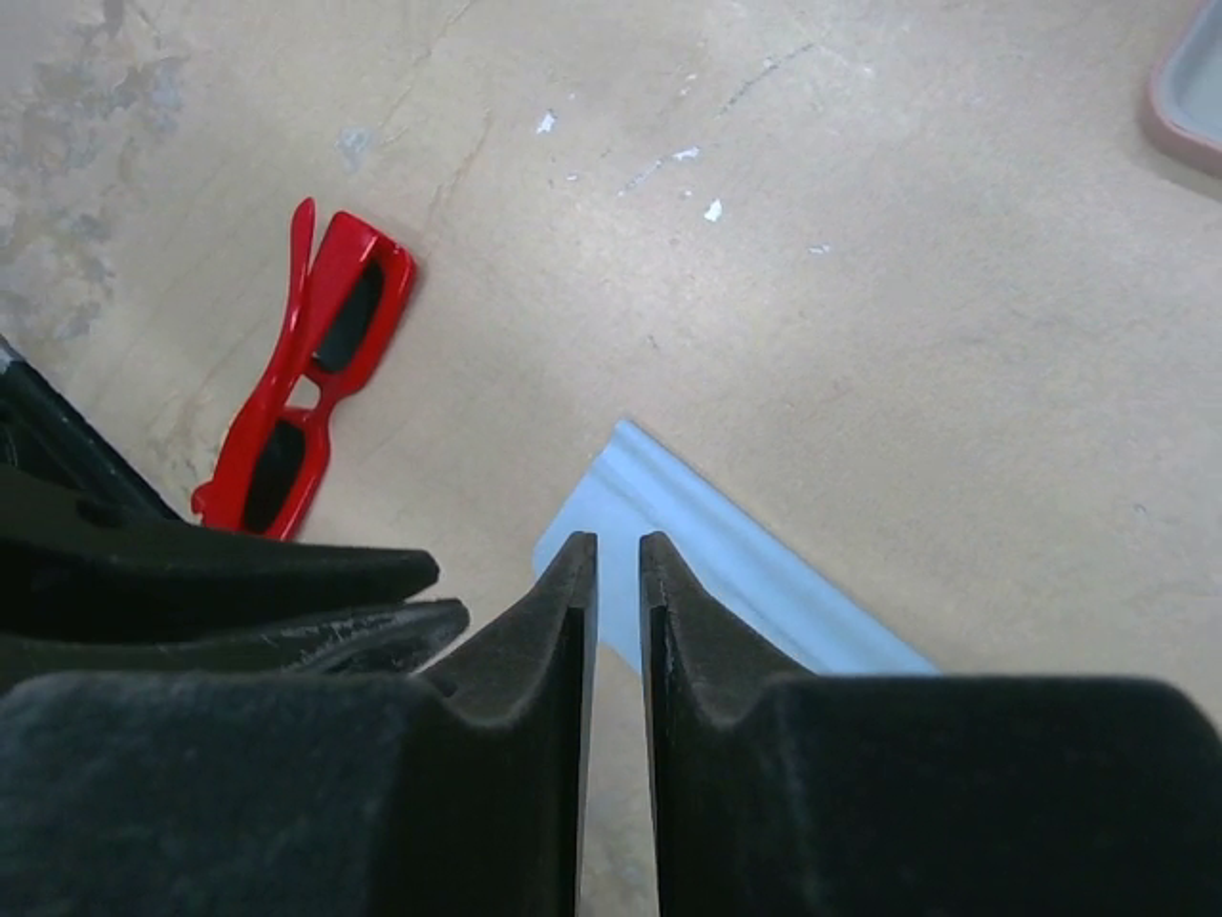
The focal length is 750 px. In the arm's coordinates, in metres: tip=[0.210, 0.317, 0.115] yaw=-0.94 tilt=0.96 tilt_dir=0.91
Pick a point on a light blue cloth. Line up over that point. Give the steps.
Light blue cloth: at (726, 575)
Going straight down, the gripper lands at: (734, 521)
Offset right in the picture ≈ -0.003 m
Offset up in the picture ≈ -0.018 m
Picture right, in the arm's axes = (cos(yaw), sin(yaw)) = (cos(-0.94), sin(-0.94)) = (0.590, -0.808)
Picture up, in the arm's axes = (-sin(yaw), cos(yaw)) = (0.808, 0.590)
Move = offset right × picture right + offset up × picture up = -0.003 × (0.590, -0.808) + (-0.018) × (0.808, 0.590) = (-0.016, -0.008) m
Target = tip + move = (0.210, 0.317) + (-0.016, -0.008) = (0.194, 0.309) m
Length of the move = √((-0.016)² + (-0.008)²) = 0.018 m
Lined up before moving (within 0.02 m)? 0.018 < 0.02, so yes
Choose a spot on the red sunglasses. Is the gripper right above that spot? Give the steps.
Red sunglasses: at (308, 373)
Going straight down, the gripper lands at: (734, 521)
Offset right in the picture ≈ -0.169 m
Offset up in the picture ≈ 0.057 m
Picture right, in the arm's axes = (cos(yaw), sin(yaw)) = (cos(-0.94), sin(-0.94)) = (0.590, -0.808)
Picture up, in the arm's axes = (-sin(yaw), cos(yaw)) = (0.808, 0.590)
Move = offset right × picture right + offset up × picture up = -0.169 × (0.590, -0.808) + 0.057 × (0.808, 0.590) = (-0.054, 0.170) m
Target = tip + move = (0.210, 0.317) + (-0.054, 0.170) = (0.156, 0.487) m
Length of the move = √((-0.054)² + 0.170²) = 0.178 m
Lined up (within 0.02 m)? 0.178 ≥ 0.02, so no
